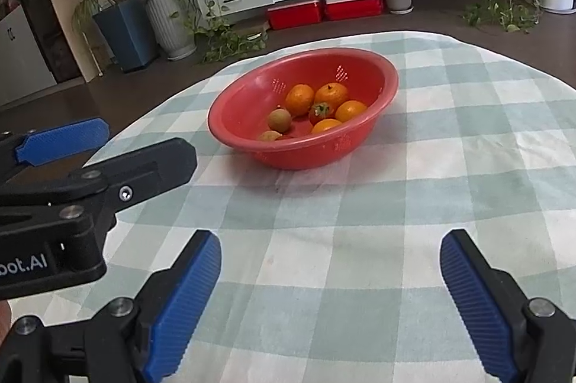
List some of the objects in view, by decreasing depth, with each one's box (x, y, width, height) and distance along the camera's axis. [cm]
1. orange fruit: [285, 85, 30, 32]; 41.2 cm
2. orange fruit: [314, 82, 35, 27]; 40.1 cm
3. red plastic basin: [208, 48, 190, 122]; 39.5 cm
4. orange fruit: [334, 100, 33, 22]; 36.0 cm

